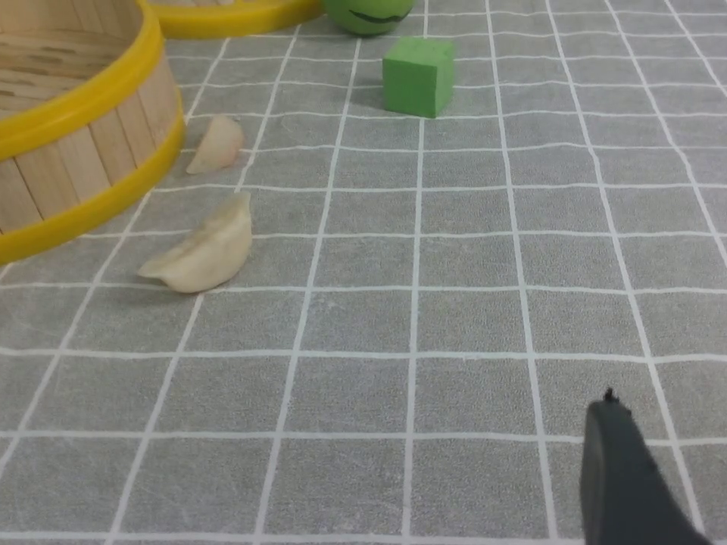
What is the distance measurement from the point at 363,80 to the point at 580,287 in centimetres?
23.8

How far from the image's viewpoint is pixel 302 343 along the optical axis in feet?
0.96

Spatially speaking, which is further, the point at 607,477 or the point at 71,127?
the point at 71,127

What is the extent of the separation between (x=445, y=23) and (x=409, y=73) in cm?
14.4

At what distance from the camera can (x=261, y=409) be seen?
0.27 m

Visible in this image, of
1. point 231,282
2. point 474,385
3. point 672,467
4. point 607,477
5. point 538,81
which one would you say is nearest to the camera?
point 607,477

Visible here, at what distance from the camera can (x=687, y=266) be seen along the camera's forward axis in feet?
1.03

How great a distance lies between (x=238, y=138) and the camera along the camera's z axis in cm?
42.3

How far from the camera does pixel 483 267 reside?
323 mm

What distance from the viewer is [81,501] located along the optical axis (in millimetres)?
245

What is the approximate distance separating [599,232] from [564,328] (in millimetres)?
72

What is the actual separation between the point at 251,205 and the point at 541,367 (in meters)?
0.18

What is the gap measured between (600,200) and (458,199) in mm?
75

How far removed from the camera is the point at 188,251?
12.46 inches

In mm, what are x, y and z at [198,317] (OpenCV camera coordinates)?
(-74, 20, 311)

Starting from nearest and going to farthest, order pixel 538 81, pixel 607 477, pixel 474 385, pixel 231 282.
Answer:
pixel 607 477
pixel 474 385
pixel 231 282
pixel 538 81

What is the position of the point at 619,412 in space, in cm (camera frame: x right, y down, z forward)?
(4.1, 2.3, 10.9)

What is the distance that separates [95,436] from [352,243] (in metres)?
0.14

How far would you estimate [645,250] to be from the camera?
325 millimetres

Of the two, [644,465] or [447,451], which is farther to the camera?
[447,451]

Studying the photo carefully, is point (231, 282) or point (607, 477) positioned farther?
point (231, 282)

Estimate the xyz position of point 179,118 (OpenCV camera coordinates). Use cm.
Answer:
(-10.9, -9.2, 41.8)

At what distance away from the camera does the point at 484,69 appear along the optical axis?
480 mm
